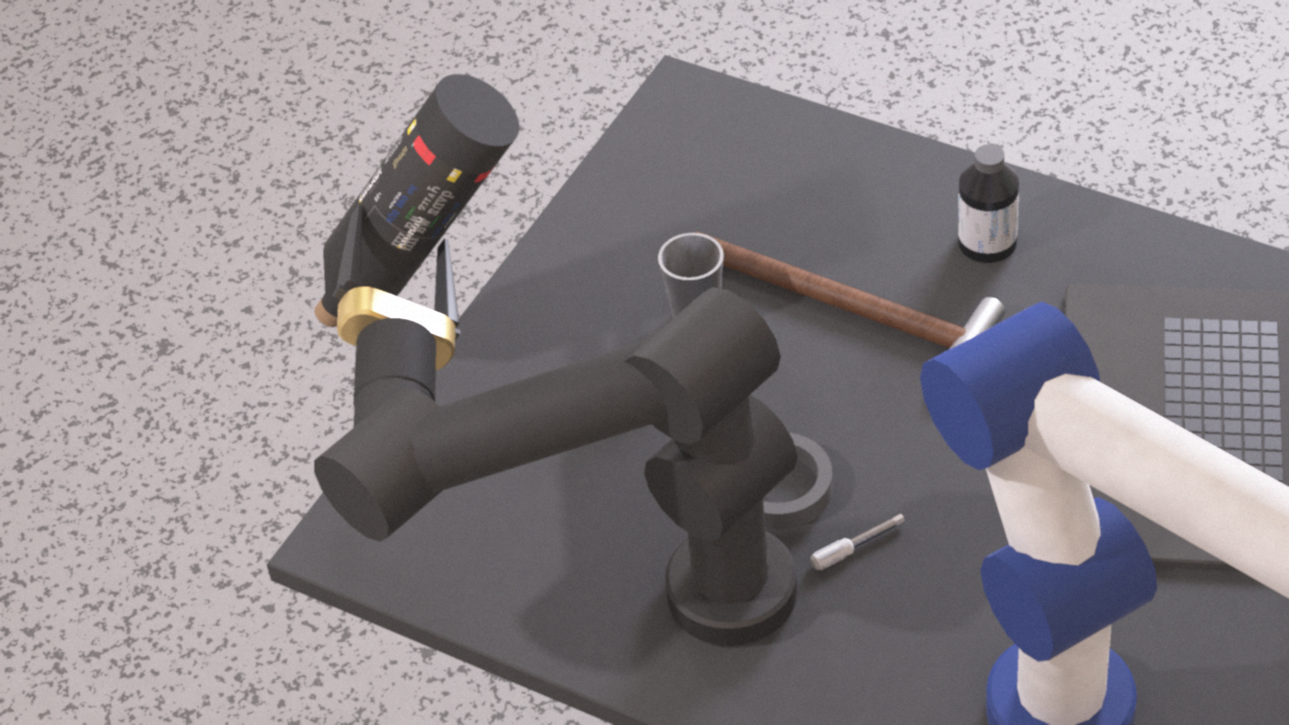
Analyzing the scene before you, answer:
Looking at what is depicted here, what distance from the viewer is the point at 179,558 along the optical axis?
3614 mm

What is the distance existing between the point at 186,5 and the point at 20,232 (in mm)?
523

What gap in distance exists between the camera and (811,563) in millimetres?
2641

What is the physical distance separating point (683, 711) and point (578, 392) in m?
0.350

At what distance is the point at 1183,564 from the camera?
102.60 inches

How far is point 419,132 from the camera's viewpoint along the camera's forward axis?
8.399 feet

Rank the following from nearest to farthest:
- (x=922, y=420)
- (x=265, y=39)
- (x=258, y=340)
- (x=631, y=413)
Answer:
(x=631, y=413)
(x=922, y=420)
(x=258, y=340)
(x=265, y=39)

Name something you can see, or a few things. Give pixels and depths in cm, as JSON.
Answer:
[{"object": "cup", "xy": [690, 268], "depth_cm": 284.9}]

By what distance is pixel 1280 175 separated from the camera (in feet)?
12.883

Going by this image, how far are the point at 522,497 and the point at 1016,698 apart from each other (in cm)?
54.3

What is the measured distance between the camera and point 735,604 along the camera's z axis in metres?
2.579

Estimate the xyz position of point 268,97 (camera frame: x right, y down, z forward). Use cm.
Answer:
(-57.0, -40.2, 420.0)

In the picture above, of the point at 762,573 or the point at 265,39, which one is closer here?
the point at 762,573

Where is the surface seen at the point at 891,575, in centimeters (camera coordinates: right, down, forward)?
(23.5, 20.2, 263.2)

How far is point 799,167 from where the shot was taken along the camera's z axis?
3.009 meters

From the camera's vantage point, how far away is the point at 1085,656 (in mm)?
2389

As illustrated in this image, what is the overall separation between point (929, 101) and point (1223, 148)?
43.1 cm

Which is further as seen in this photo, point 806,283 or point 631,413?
point 806,283
